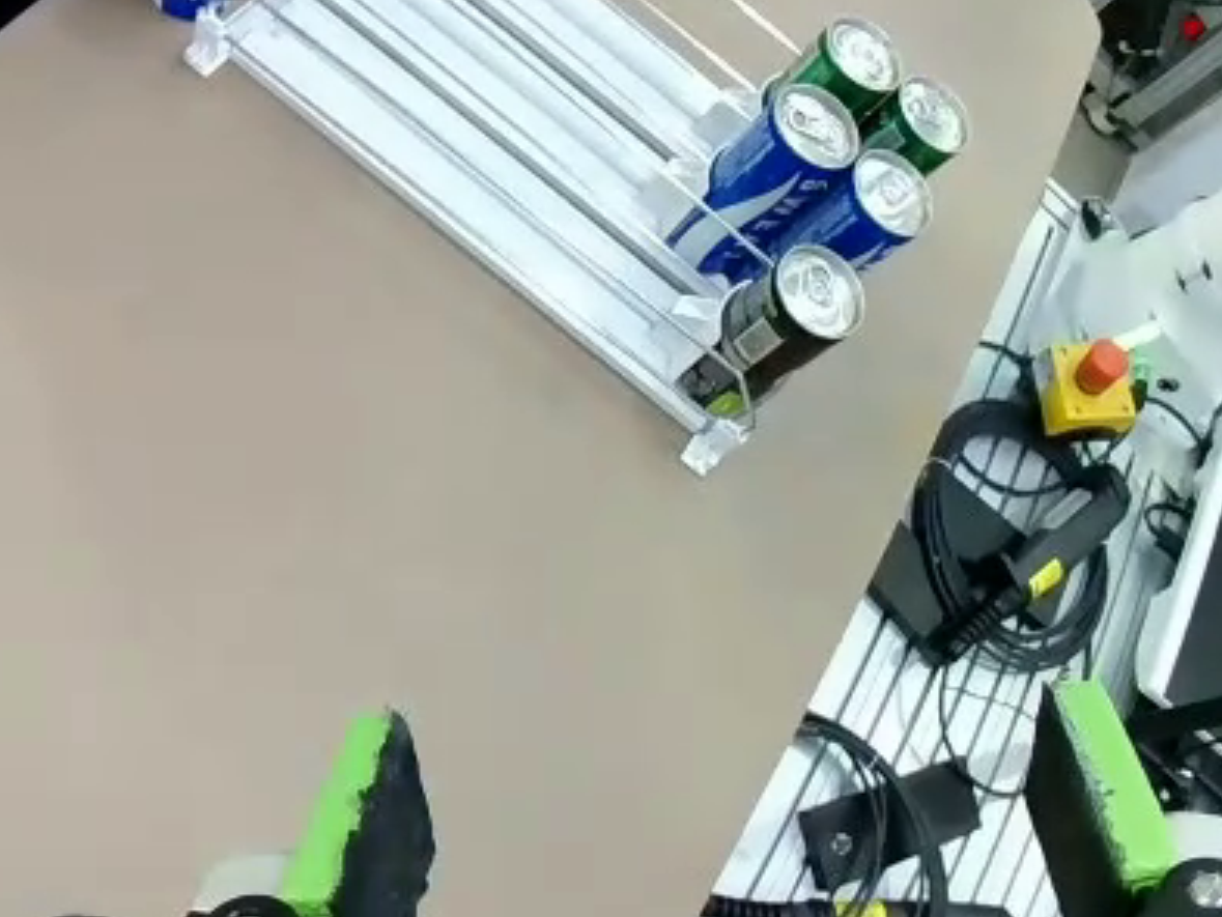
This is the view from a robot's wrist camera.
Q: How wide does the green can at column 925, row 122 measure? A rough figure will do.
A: 49 millimetres
